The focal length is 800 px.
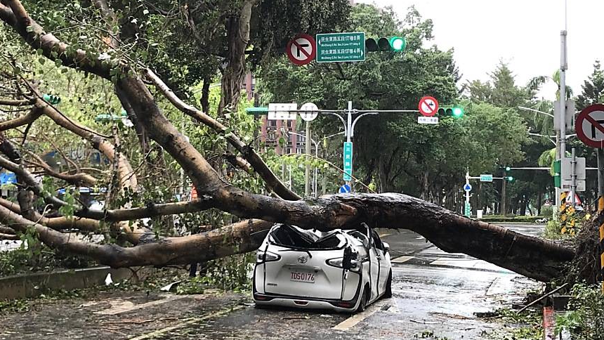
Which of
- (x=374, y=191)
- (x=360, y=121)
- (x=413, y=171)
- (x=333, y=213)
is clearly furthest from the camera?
(x=413, y=171)

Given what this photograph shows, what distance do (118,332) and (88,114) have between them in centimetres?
641

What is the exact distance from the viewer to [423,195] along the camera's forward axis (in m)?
58.5

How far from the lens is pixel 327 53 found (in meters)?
22.8

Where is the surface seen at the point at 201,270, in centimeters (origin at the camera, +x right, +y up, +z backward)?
(-203, -203, -1614)

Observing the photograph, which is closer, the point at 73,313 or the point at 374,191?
the point at 73,313

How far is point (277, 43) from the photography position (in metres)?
24.1

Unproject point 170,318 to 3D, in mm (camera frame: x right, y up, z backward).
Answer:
(-1985, -2239, -11964)

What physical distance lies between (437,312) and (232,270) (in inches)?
166

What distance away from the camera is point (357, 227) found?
1296 centimetres

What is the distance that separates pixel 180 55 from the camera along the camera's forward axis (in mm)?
22256

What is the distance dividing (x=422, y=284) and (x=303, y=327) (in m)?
7.34

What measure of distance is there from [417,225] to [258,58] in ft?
42.5

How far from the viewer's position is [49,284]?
14.2 meters

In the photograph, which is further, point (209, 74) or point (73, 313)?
point (209, 74)

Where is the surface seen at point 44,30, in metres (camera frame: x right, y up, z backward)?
(-3.81, 2.06, -11.75)

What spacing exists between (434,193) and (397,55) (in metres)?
27.1

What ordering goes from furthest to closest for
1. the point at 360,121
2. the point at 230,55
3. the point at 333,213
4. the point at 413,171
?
the point at 413,171
the point at 360,121
the point at 230,55
the point at 333,213

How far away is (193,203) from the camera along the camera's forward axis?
1129 cm

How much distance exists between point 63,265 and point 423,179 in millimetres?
44033

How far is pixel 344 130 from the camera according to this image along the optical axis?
156 feet

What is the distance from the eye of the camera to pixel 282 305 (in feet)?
42.5

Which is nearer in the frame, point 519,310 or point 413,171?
point 519,310
